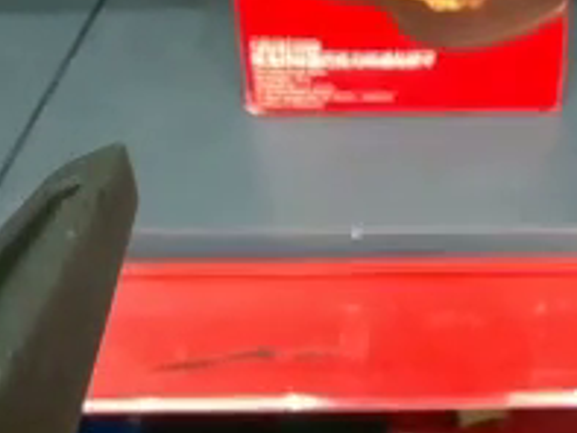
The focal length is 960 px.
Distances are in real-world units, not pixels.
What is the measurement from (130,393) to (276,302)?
0.048 metres

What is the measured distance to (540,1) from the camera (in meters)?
0.263

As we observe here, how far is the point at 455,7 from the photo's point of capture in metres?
0.268

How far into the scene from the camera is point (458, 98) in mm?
285

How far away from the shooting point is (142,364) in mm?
260

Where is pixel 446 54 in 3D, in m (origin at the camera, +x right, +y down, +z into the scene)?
(0.047, -0.048, 0.277)

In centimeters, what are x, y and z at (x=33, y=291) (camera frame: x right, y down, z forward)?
(-2.5, 0.7, 10.1)

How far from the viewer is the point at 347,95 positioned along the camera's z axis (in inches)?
11.41

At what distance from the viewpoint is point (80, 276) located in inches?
4.34

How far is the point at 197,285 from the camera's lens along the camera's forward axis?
25.1 centimetres

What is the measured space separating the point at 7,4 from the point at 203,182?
150 mm

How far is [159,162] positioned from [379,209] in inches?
2.67

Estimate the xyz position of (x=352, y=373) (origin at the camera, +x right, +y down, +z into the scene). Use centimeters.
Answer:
(1.8, 4.1, 25.2)

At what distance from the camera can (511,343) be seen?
0.796ft

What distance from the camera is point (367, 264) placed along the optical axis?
0.806 ft
